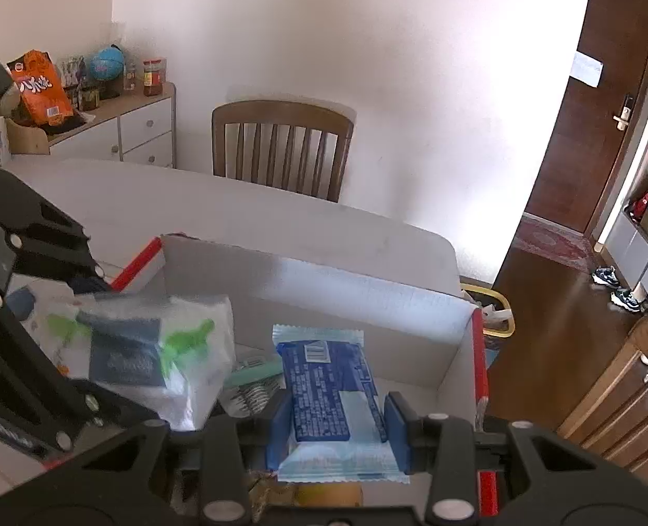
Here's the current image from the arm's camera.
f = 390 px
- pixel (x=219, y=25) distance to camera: 1123 mm.
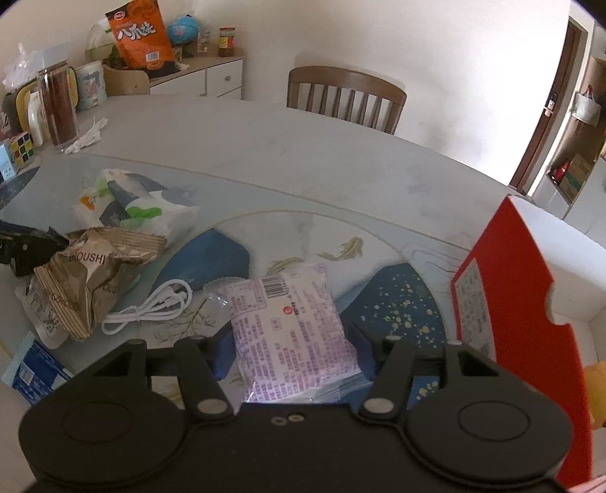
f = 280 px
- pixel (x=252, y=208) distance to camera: 288 mm.
